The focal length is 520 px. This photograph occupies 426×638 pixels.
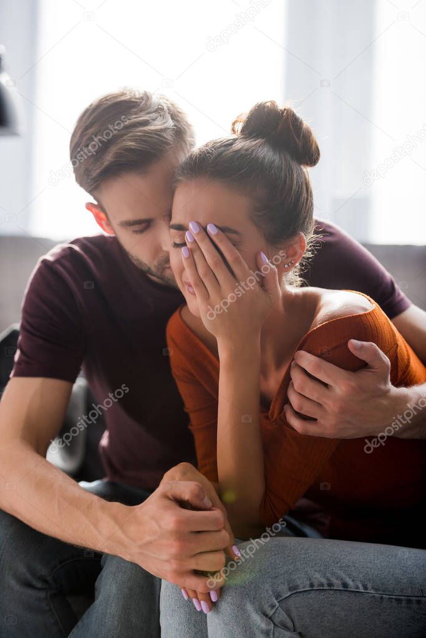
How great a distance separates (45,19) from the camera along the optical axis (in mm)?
1555

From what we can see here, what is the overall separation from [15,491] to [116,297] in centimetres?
35

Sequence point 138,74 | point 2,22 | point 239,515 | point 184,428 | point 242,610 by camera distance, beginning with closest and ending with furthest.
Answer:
1. point 242,610
2. point 239,515
3. point 184,428
4. point 138,74
5. point 2,22

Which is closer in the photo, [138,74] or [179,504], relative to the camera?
[179,504]

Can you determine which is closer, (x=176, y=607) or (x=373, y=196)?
(x=176, y=607)

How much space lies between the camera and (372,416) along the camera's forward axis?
66 centimetres

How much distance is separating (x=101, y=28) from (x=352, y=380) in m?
1.18

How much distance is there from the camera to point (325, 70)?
1.43 m

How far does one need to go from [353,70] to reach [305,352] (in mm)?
1060

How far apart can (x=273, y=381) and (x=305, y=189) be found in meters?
0.28

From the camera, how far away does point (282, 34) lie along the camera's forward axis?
1352mm

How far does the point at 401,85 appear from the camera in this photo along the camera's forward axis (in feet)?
4.20

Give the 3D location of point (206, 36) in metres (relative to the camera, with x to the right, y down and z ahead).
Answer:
(-0.02, -0.69, 1.28)

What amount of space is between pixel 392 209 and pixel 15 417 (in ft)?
3.39

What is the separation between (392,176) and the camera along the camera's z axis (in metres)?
1.32

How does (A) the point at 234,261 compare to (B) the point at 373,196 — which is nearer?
(A) the point at 234,261

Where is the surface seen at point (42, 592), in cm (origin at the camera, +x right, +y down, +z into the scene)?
(-25, 41, 78)

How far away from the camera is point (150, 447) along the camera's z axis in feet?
3.05

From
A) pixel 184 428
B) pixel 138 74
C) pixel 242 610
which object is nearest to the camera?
pixel 242 610

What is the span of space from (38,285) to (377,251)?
34.1 inches

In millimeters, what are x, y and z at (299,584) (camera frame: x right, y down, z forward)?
(96, 295, 582)

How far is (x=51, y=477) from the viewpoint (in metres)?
0.75

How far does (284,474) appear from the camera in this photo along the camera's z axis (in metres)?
0.68
